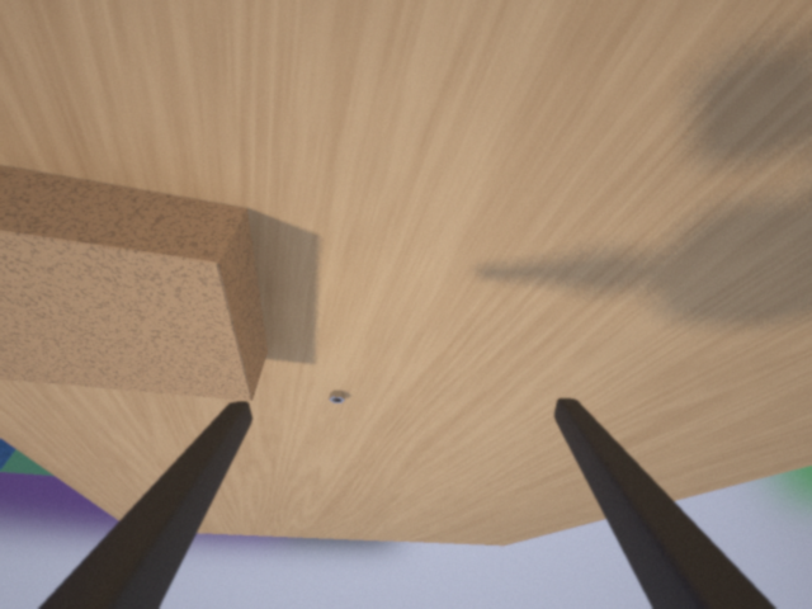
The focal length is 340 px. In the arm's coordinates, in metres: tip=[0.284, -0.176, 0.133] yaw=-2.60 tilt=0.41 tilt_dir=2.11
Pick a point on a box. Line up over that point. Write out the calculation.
Box: pixel (127, 289)
Where the gripper would land: (403, 203)
Error right in the picture ≈ -0.125 m
Error up in the picture ≈ -0.017 m
Picture right, in the arm's axes = (cos(yaw), sin(yaw)) = (cos(-2.60), sin(-2.60)) = (-0.857, -0.516)
Picture up, in the arm's axes = (-sin(yaw), cos(yaw)) = (0.516, -0.857)
Move = error right × picture right + error up × picture up = -0.125 × (-0.857, -0.516) + (-0.017) × (0.516, -0.857) = (0.098, 0.079) m
New position = tip + move = (0.284, -0.176) + (0.098, 0.079) = (0.382, -0.097) m
Length of the move = √(0.098² + 0.079²) = 0.126 m
Lined up before moving (within 0.02 m)? 0.126 ≥ 0.02, so no
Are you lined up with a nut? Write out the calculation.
Nut: pixel (336, 396)
Where the gripper would land: (403, 203)
Error right in the picture ≈ -0.059 m
Error up in the picture ≈ -0.192 m
Picture right, in the arm's axes = (cos(yaw), sin(yaw)) = (cos(-2.60), sin(-2.60)) = (-0.857, -0.516)
Picture up, in the arm's axes = (-sin(yaw), cos(yaw)) = (0.516, -0.857)
Move = error right × picture right + error up × picture up = -0.059 × (-0.857, -0.516) + (-0.192) × (0.516, -0.857) = (-0.049, 0.195) m
New position = tip + move = (0.284, -0.176) + (-0.049, 0.195) = (0.235, 0.019) m
Length of the move = √((-0.049)² + 0.195²) = 0.201 m
Lined up (within 0.02 m)? 0.201 ≥ 0.02, so no
